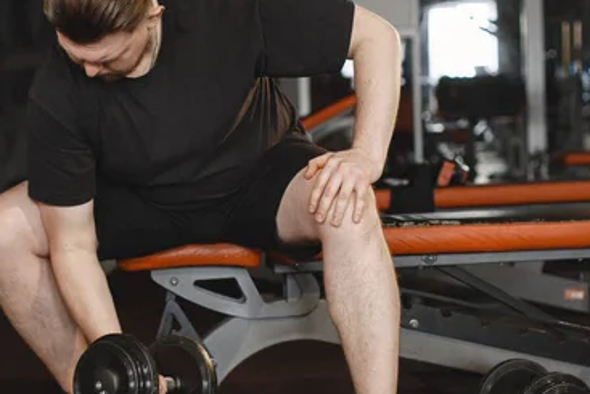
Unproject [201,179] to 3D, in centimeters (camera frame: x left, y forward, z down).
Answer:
(16, 186, -3)

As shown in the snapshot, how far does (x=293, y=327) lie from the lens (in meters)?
2.12

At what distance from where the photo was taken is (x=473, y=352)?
2.07m

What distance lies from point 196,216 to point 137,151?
19cm

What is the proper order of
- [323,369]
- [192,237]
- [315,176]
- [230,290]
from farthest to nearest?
[230,290], [323,369], [192,237], [315,176]

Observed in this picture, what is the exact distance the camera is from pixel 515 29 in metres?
6.55

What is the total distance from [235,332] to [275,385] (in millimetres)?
457

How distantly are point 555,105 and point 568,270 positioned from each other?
2478 millimetres

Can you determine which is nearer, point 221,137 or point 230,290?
point 221,137

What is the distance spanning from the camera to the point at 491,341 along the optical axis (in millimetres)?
2070

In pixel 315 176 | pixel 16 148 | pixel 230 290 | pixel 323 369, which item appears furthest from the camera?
pixel 16 148

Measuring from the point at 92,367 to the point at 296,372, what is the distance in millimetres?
1134

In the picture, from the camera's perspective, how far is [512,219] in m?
2.06

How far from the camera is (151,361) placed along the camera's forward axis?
1536mm

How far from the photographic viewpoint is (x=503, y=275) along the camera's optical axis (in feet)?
10.5

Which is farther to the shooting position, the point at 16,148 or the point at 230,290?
the point at 16,148

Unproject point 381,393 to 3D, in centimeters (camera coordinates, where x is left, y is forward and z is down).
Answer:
(-13, 163, 30)

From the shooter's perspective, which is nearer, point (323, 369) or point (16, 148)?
point (323, 369)

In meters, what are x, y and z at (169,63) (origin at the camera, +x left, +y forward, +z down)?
(0.21, 1.78, -0.22)

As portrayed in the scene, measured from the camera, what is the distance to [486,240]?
1.99 m

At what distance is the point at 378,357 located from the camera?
1628 mm

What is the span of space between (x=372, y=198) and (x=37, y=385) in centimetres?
127

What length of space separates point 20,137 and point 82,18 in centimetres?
443
